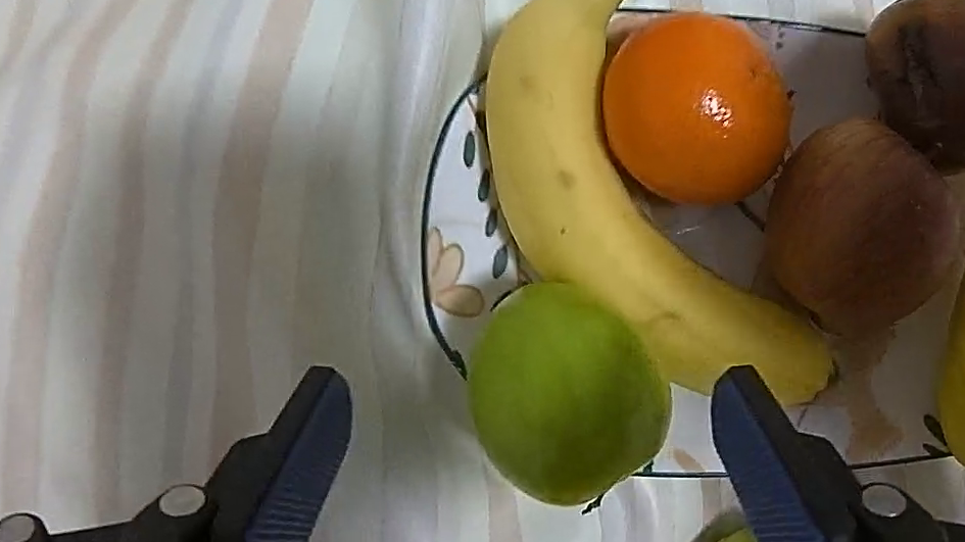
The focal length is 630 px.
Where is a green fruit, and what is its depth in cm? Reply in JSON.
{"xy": [566, 392], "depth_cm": 14.5}
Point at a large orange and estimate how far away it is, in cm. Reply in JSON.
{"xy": [696, 107], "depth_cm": 16.7}
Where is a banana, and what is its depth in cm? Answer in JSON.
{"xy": [577, 227], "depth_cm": 17.8}
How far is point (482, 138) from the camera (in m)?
0.197
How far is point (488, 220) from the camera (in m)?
0.196
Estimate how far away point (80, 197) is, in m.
0.169
